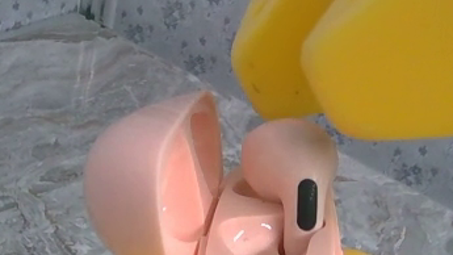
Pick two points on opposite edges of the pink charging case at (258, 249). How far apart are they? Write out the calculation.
Physical span ≈ 3.1 cm
Opposite edges: (112, 249), (340, 249)
Span in the image = 340 - 112 = 228 px
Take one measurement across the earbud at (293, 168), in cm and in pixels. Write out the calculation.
Physical span ≈ 1.8 cm
Opposite edges: (269, 122), (322, 225)
Span in the image = sqrt((322 - 269)^2 + (225 - 122)^2) = 116 px
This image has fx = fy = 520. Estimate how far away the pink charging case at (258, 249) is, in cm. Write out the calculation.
Distance = focal length * physical span / span in the image = 520 * 3.1 / 228 = 7.1 cm
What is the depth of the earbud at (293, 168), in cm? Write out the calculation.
Distance = focal length * physical span / span in the image = 520 * 1.8 / 116 = 8.1 cm
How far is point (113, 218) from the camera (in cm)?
6.8
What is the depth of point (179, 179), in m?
0.073
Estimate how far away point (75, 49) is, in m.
0.669
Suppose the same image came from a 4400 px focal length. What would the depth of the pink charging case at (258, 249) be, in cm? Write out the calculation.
Distance = focal length * physical span / span in the image = 4400 * 3.1 / 228 = 59.8 cm
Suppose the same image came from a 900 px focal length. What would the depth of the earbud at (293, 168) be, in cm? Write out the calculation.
Distance = focal length * physical span / span in the image = 900 * 1.8 / 116 = 14.0 cm
